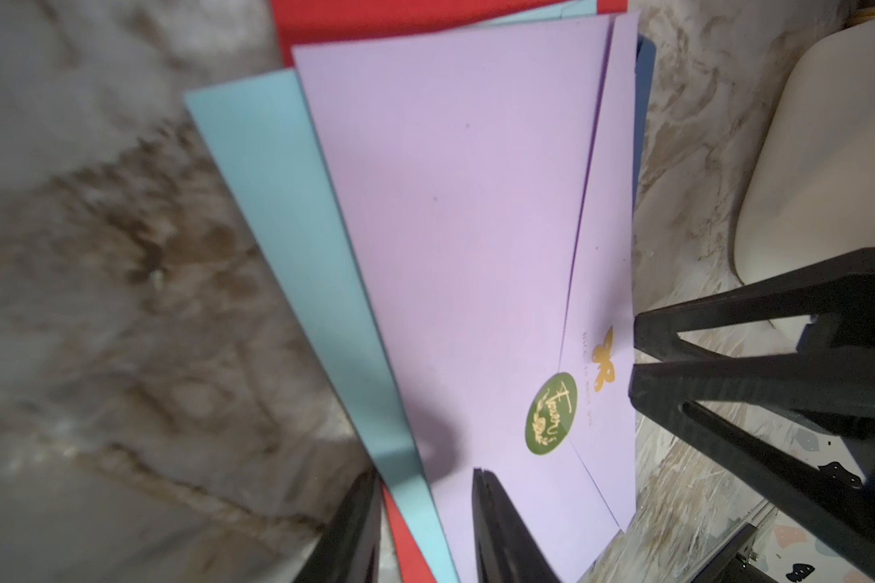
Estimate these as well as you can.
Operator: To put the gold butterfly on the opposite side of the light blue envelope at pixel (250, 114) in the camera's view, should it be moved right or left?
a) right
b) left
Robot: b) left
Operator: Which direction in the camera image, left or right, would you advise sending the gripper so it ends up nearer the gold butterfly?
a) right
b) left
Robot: a) right
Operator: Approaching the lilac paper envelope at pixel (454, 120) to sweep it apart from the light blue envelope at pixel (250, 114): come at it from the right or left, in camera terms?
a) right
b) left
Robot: b) left
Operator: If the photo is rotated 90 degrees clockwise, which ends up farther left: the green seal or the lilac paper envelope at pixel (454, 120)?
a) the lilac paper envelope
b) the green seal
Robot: b) the green seal
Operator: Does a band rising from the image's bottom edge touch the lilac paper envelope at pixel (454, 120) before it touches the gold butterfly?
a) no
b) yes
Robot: a) no
